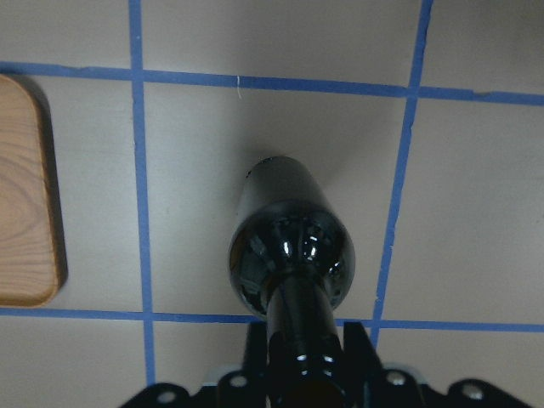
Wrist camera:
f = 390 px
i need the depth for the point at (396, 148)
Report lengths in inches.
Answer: 14.3 in
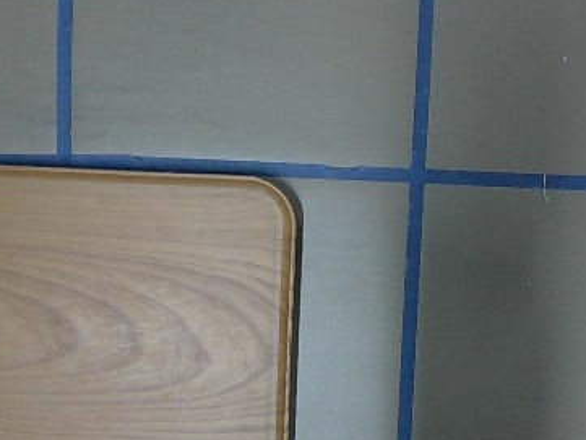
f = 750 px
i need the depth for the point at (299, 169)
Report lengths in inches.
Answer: 20.4 in
